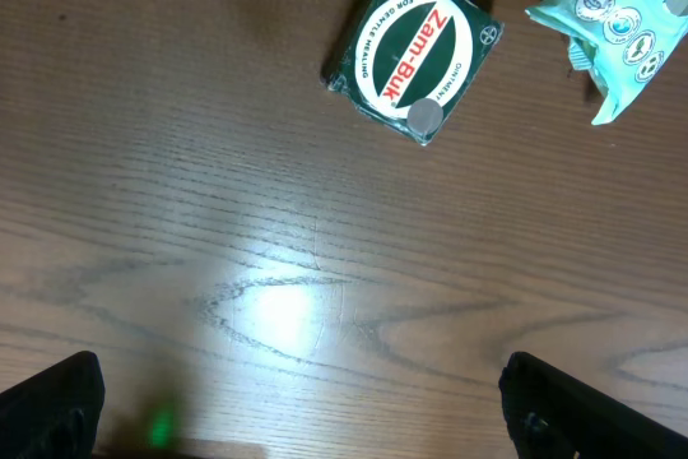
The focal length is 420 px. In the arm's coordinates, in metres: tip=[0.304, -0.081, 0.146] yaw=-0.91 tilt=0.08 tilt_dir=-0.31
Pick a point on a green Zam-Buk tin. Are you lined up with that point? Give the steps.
Green Zam-Buk tin: pixel (407, 64)
Spot straight below the gripper: (281, 178)
Error right in the picture ≈ 0.058 m
Error up in the picture ≈ 0.064 m
Picture right, in the arm's axes = (cos(yaw), sin(yaw)) = (cos(-0.91), sin(-0.91)) = (0.614, -0.790)
Picture up, in the arm's axes = (-sin(yaw), cos(yaw)) = (0.790, 0.614)
Move = error right · picture right + error up · picture up = 0.058 · (0.614, -0.790) + 0.064 · (0.790, 0.614) = (0.086, -0.007) m
Goal = tip + move = (0.304, -0.081) + (0.086, -0.007) = (0.390, -0.088) m
Distance to move = √(0.086² + (-0.007)²) = 0.086 m
Lined up (within 0.02 m)? 0.086 ≥ 0.02, so no
